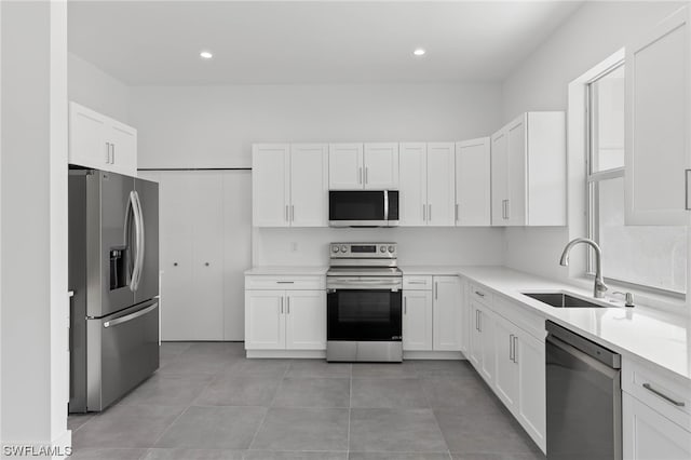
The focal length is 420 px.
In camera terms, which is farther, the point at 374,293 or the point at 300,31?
the point at 374,293

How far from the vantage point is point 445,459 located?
243 centimetres

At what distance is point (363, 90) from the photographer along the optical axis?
4836 mm

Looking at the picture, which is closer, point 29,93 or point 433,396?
point 29,93

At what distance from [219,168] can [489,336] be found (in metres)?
3.43

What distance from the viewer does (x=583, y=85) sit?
3.25 metres

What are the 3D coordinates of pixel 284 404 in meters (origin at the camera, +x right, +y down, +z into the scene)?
(-0.47, 1.33, 3.22)

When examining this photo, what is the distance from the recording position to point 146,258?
11.9ft

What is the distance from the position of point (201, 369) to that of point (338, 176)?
2344 mm

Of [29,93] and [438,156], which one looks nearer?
[29,93]

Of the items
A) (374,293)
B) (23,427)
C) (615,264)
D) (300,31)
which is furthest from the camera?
(374,293)

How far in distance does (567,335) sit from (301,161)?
3.15 m

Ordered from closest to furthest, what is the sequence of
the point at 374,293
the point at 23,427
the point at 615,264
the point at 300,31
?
the point at 23,427 < the point at 615,264 < the point at 300,31 < the point at 374,293

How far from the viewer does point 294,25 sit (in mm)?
3416

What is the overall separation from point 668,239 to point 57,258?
321cm

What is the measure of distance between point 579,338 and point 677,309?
28.7 inches

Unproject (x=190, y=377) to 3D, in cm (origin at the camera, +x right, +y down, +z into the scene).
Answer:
(-140, 133, 380)

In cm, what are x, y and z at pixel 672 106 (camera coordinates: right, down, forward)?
(133, -50, 171)

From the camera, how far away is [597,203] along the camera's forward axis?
3.17 metres

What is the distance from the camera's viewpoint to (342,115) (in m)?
4.84

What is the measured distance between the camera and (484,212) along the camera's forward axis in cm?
432

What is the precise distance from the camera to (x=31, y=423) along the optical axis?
1908mm

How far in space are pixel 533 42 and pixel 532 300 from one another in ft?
8.10
